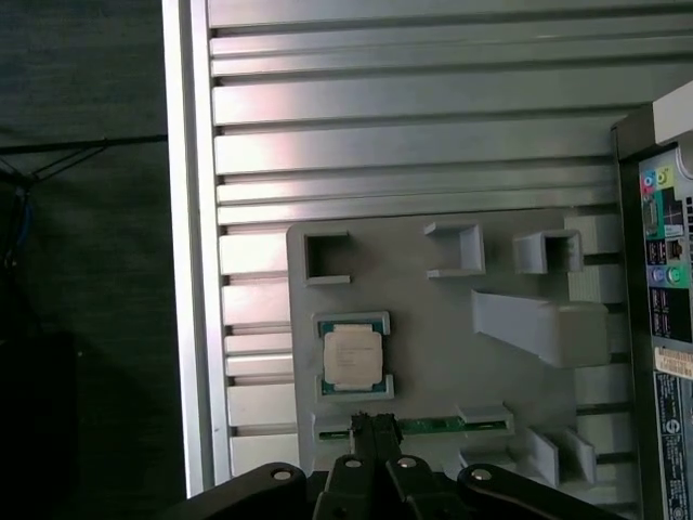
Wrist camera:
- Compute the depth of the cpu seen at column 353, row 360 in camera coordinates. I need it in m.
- Roughly 0.317 m from the viewpoint.
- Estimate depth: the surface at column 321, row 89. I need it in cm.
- Looks like 34.3 cm.
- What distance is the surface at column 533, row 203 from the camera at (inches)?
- Somewhere near 13.5 in.
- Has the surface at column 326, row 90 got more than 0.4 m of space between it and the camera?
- no
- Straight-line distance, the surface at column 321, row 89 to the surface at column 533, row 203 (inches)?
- The distance is about 7.6 in.
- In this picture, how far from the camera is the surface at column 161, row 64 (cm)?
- Looks like 119.5 cm.
